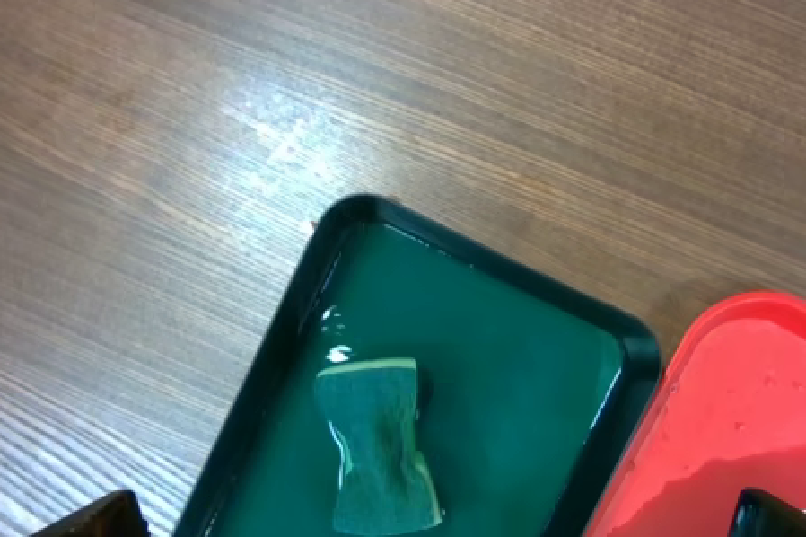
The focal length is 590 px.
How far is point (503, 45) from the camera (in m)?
0.332
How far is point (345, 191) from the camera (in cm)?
33.4
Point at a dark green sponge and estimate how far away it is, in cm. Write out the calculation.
Position in the image: (365, 388)
Edge pixels: (364, 362), (389, 533)
Size in pixels = √((389 − 364)² + (533 − 362)²) = 173 px
Physical size ≈ 8.7 cm
Depth = focal length × physical size ÷ size in pixels = 590 × 8.7 ÷ 173 = 29.7 cm
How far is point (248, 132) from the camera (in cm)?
33.6
